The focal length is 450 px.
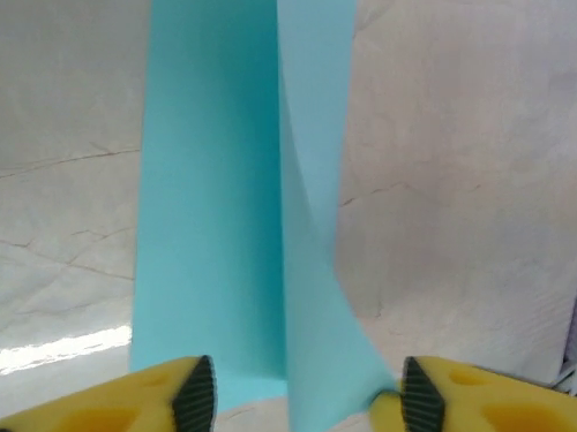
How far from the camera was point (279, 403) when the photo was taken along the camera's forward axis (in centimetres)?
24.0

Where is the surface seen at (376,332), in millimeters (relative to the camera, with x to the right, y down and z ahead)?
(55, 73, 283)

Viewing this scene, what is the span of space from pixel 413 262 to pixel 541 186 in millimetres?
201

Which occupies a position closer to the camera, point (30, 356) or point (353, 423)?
point (30, 356)

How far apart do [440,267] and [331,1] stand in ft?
0.65

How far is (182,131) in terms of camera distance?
17.2 centimetres

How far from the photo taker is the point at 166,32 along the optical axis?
16.0 centimetres

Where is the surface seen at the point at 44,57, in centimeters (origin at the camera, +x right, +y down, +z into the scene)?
(-7.4, -4.8, 13.8)

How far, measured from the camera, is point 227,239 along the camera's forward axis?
0.20 meters

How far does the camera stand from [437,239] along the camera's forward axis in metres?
0.31

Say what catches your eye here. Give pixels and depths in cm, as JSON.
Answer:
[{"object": "sheet", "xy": [218, 219], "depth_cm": 19.1}]

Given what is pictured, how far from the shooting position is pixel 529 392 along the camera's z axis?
7.1cm

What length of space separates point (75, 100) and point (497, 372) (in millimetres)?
437

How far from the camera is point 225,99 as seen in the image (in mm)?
181

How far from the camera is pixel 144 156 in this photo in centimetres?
16.4

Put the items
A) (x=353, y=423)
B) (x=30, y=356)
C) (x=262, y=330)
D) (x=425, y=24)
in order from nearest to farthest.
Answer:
(x=30, y=356) → (x=262, y=330) → (x=425, y=24) → (x=353, y=423)

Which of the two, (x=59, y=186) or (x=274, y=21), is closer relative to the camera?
(x=59, y=186)

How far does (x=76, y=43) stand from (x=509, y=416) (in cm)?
15.1
